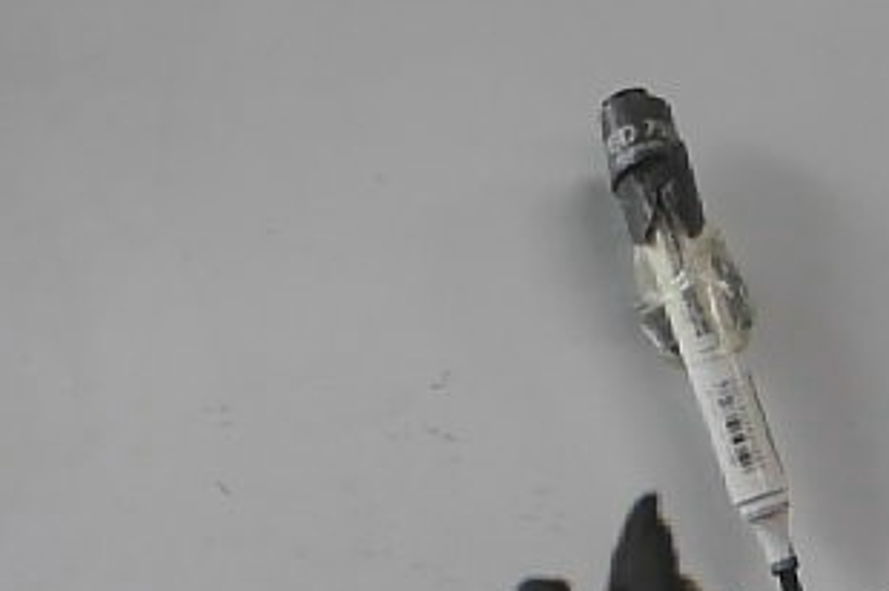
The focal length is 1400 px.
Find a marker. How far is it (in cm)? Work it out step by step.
Location: (698, 319)
Opposite edges: (606, 100), (791, 536)
Apparent size = sqrt((791 - 606)^2 + (536 - 100)^2) = 474 px
Actual size: about 12.3 cm
Distance = focal length * actual size / apparent size = 1400 * 12.3 / 474 = 36.3 cm
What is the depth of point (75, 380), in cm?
38.2
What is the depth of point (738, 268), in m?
0.388
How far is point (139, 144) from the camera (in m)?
0.397
